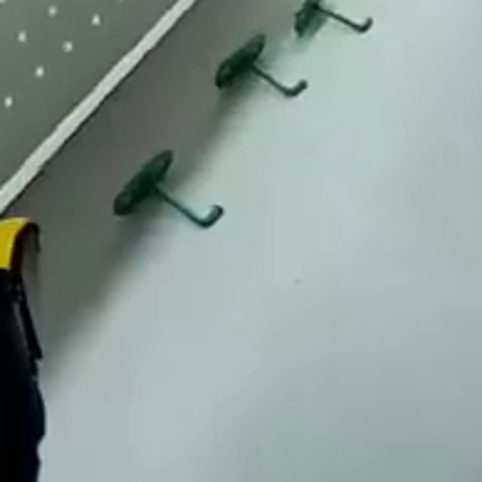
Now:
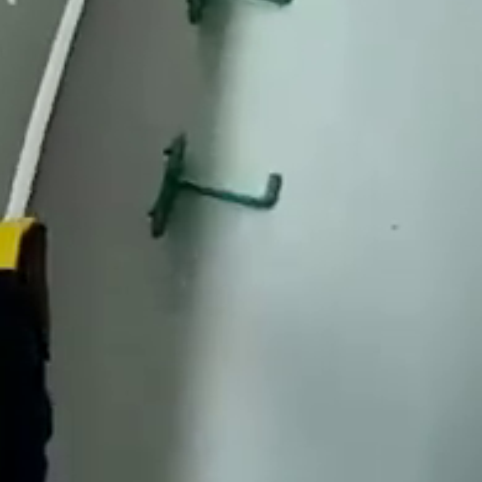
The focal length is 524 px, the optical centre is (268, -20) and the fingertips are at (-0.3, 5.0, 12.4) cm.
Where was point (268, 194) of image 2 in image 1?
[208, 217]
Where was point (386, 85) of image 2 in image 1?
[337, 178]
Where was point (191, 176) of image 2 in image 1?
[164, 185]
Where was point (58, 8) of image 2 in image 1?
[101, 69]
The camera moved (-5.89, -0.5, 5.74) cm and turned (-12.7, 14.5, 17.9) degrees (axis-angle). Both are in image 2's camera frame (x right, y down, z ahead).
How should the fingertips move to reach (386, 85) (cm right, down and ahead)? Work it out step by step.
Match in image 1: (337, 178)
Lens distortion: large, but it has little effect on this depth
Corrected for the turn = (337, 178) rotated by (12.7, -14.5, -17.9) degrees = (242, 45)
Shift in x = 242 - 386 = -144 px
Pixels from centre = 242 - 268 = -26 px
Depth = (focal length * move right - pixels from centre * move ahead) / shift = (524 * (-5.89) - (-26) * 5.74) / (-144) = (-3086.36 - (-149.24)) / (-144) = -2937.12 / (-144) = 20.4 cm
Right of the camera ≈ 4.8 cm
Down from the camera ≈ 4.2 cm
Offset = (right, down, depth) - fingertips = (4.8, 4.2, 20.4) - (-0.3, 5.0, 12.4) = (5.1, -0.8, 8.0) cm
Would the fingertips close on that exact spot? no
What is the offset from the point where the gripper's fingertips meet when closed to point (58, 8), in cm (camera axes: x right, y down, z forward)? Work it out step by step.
Match in image 1: (101, 69)
Lens distortion: too large to triangulate
Estimated depth ≈ 25.3 cm
Right of the camera ≈ -10.8 cm
Down from the camera ≈ 1.5 cm
Offset = (right, down, depth) - fingertips = (-10.8, 1.5, 25.3) - (-0.3, 5.0, 12.4) = (-10.5, -3.5, 12.9) cm
Would the fingertips close on that exact spot? no
